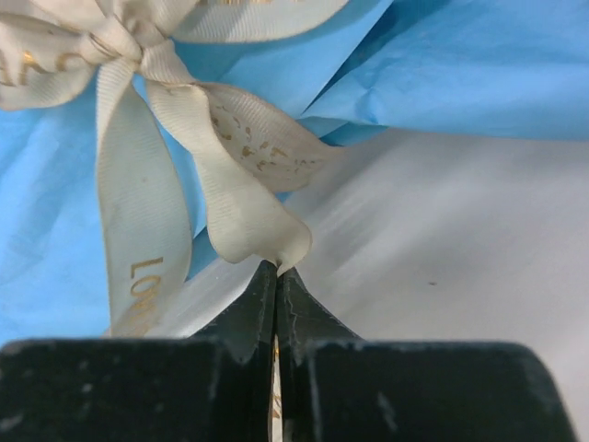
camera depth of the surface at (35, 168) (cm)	12.0
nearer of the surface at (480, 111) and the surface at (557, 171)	surface at (480, 111)
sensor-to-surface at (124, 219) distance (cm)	10.6
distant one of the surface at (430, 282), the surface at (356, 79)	surface at (430, 282)
